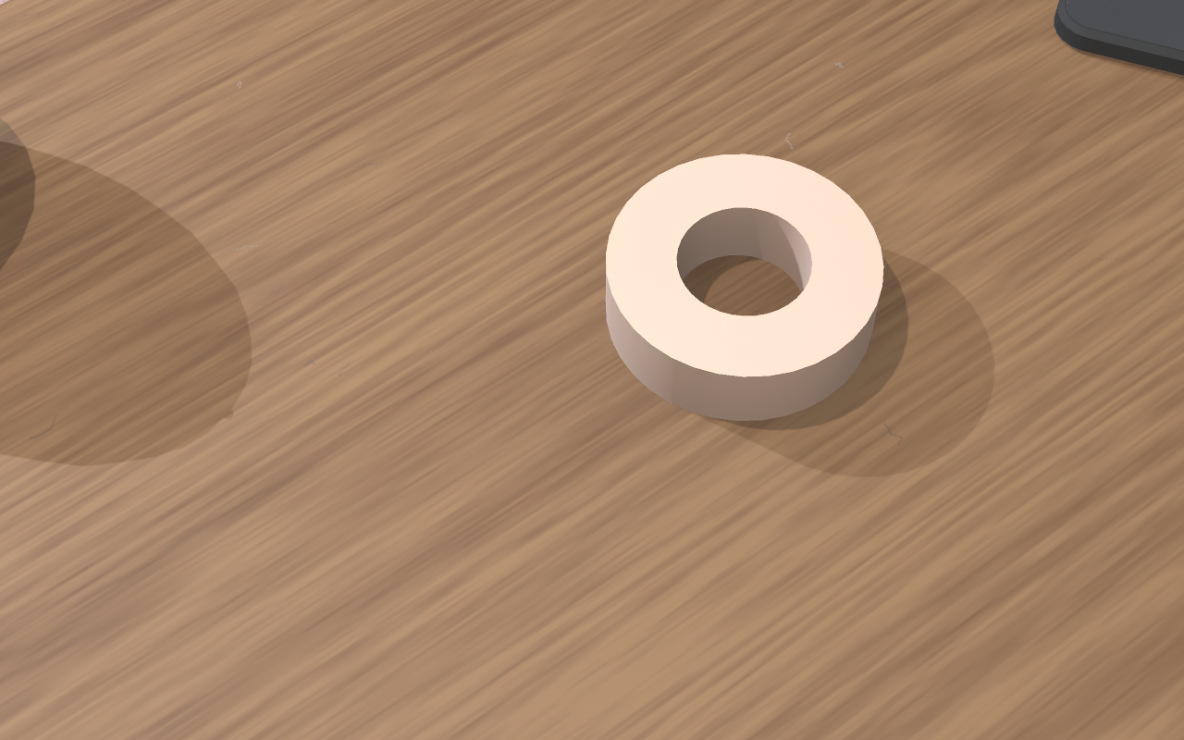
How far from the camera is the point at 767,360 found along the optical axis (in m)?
0.406

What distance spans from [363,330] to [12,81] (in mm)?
129

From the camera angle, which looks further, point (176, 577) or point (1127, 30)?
point (1127, 30)

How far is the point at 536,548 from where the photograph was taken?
40.1 centimetres

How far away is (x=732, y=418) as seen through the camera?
1.373 ft

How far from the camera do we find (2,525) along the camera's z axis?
405 millimetres

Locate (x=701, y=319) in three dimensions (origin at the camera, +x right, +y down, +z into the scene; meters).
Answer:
(0.025, -0.012, 0.412)

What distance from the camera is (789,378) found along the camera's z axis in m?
0.406

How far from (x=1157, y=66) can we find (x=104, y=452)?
29.0cm

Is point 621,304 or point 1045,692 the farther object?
point 621,304

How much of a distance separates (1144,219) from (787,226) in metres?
0.096

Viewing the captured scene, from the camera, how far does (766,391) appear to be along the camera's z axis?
40.9 centimetres

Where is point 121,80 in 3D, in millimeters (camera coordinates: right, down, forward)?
(-126, -78, 479)

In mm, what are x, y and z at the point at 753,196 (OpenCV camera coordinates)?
(39, -42, 432)

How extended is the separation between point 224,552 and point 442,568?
4.9 centimetres

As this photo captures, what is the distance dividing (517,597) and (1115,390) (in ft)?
0.494

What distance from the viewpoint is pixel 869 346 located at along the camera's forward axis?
43.1 centimetres

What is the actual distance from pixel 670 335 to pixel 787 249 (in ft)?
0.147

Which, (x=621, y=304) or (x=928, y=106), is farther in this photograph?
(x=928, y=106)

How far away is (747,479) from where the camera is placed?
41.0 cm

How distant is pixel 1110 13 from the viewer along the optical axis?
480mm

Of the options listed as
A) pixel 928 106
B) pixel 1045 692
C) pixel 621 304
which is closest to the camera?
pixel 1045 692

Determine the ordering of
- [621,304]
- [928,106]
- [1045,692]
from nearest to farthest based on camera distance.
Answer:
[1045,692], [621,304], [928,106]
